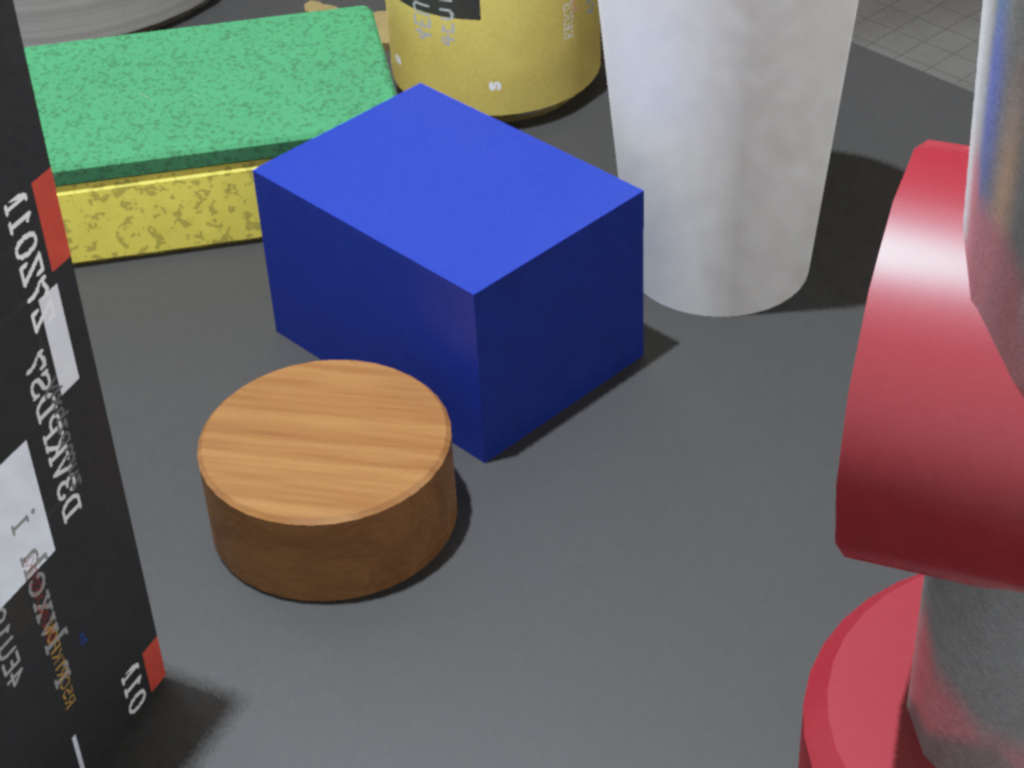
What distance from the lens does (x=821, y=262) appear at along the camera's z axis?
496 mm

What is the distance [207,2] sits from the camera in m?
0.626

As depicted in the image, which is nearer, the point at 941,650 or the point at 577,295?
the point at 941,650

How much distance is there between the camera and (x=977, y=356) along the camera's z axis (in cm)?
25.8

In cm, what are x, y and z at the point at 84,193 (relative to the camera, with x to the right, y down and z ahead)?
(-11.2, -5.0, 49.4)

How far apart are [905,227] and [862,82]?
31.4cm

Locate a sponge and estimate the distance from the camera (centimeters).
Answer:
(193, 122), 50.4 centimeters

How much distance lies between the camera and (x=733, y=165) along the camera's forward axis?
44.6 centimetres

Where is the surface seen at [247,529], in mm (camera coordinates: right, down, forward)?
(-56, 31, 397)

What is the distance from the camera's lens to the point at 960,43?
1.944 m

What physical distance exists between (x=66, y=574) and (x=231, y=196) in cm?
17.8

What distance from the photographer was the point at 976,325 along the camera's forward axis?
0.258 metres

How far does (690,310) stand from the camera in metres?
0.480

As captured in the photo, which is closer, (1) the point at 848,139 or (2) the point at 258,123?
(2) the point at 258,123

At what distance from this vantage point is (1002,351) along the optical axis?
0.256m

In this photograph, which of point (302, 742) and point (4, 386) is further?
point (302, 742)

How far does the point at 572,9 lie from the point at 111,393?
0.176 metres

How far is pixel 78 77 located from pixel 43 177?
22.4cm
